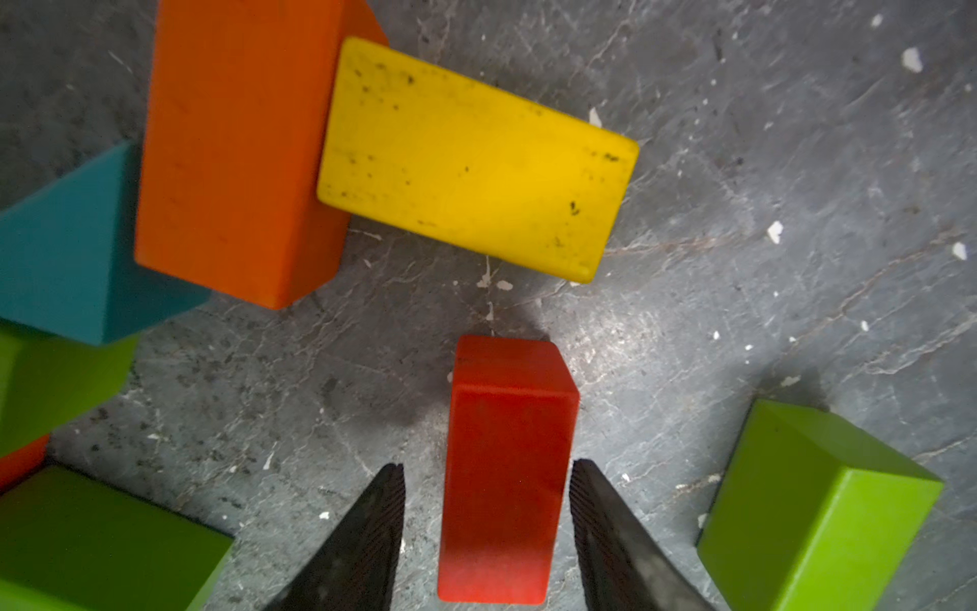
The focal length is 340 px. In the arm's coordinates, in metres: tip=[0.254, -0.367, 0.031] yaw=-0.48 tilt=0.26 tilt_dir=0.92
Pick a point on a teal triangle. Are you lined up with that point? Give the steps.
Teal triangle: pixel (96, 296)
Where the gripper would land: (487, 487)
Error right in the picture ~ -0.078 m
Error up in the picture ~ 0.055 m
Picture right, in the arm's axes = (cos(yaw), sin(yaw)) = (cos(-0.48), sin(-0.48)) = (0.887, -0.462)
Picture up, in the arm's axes = (-sin(yaw), cos(yaw)) = (0.462, 0.887)
Move = error right * picture right + error up * picture up = -0.078 * (0.887, -0.462) + 0.055 * (0.462, 0.887) = (-0.044, 0.085) m
Target = tip + move = (0.254, -0.367) + (-0.044, 0.085) = (0.210, -0.282) m
Length of the move = sqrt((-0.044)**2 + 0.085**2) = 0.096 m
Lined up (within 0.02 m)? 0.096 >= 0.02, so no
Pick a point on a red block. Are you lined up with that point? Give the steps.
Red block: pixel (513, 389)
Where the gripper would land: (487, 487)
Error right in the picture ~ 0.005 m
Error up in the picture ~ 0.034 m
Picture right, in the arm's axes = (cos(yaw), sin(yaw)) = (cos(-0.48), sin(-0.48)) = (0.887, -0.462)
Picture up, in the arm's axes = (-sin(yaw), cos(yaw)) = (0.462, 0.887)
Move = error right * picture right + error up * picture up = 0.005 * (0.887, -0.462) + 0.034 * (0.462, 0.887) = (0.020, 0.028) m
Target = tip + move = (0.254, -0.367) + (0.020, 0.028) = (0.274, -0.339) m
Length of the move = sqrt(0.020**2 + 0.028**2) = 0.034 m
Lined up (within 0.02 m)? 0.034 >= 0.02, so no
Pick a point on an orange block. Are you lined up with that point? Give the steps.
Orange block: pixel (235, 230)
Where the gripper would land: (487, 487)
Error right in the picture ~ -0.049 m
Error up in the picture ~ 0.067 m
Picture right, in the arm's axes = (cos(yaw), sin(yaw)) = (cos(-0.48), sin(-0.48)) = (0.887, -0.462)
Picture up, in the arm's axes = (-sin(yaw), cos(yaw)) = (0.462, 0.887)
Move = error right * picture right + error up * picture up = -0.049 * (0.887, -0.462) + 0.067 * (0.462, 0.887) = (-0.013, 0.082) m
Target = tip + move = (0.254, -0.367) + (-0.013, 0.082) = (0.241, -0.285) m
Length of the move = sqrt((-0.013)**2 + 0.082**2) = 0.083 m
Lined up (within 0.02 m)? 0.083 >= 0.02, so no
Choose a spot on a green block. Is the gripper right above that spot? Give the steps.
Green block: pixel (826, 501)
Where the gripper would land: (487, 487)
Error right in the picture ~ 0.088 m
Error up in the picture ~ 0.001 m
Picture right, in the arm's axes = (cos(yaw), sin(yaw)) = (cos(-0.48), sin(-0.48)) = (0.887, -0.462)
Picture up, in the arm's axes = (-sin(yaw), cos(yaw)) = (0.462, 0.887)
Move = error right * picture right + error up * picture up = 0.088 * (0.887, -0.462) + 0.001 * (0.462, 0.887) = (0.079, -0.040) m
Target = tip + move = (0.254, -0.367) + (0.079, -0.040) = (0.333, -0.407) m
Length of the move = sqrt(0.079**2 + (-0.040)**2) = 0.089 m
Lined up (within 0.02 m)? 0.089 >= 0.02, so no
